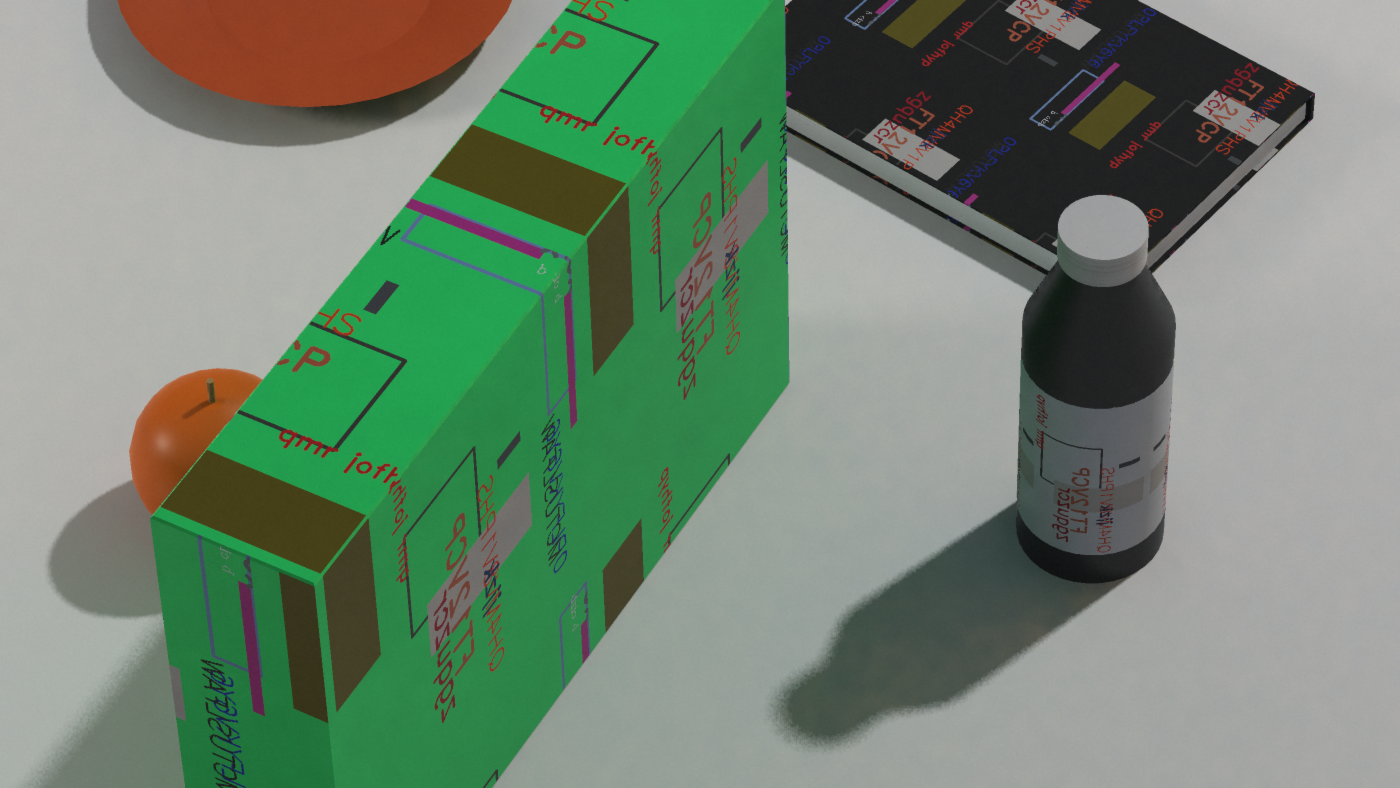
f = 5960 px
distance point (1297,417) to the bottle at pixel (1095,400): 0.5 ft
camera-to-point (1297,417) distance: 6.9 ft
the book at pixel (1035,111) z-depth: 7.2 ft
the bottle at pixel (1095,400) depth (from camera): 6.5 ft
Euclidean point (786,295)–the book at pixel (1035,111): 0.5 ft
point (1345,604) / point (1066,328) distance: 0.5 ft
